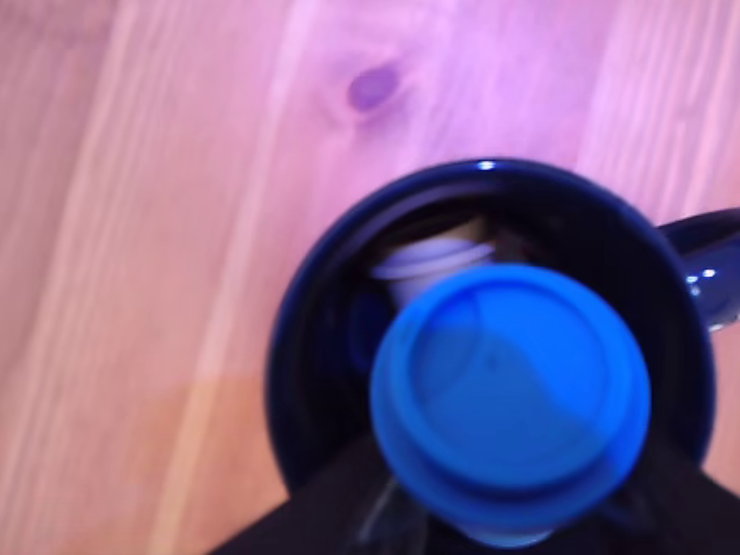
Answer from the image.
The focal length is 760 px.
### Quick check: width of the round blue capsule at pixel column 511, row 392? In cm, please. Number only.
3.6

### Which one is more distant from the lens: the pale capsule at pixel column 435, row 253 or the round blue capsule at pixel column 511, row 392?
pale capsule

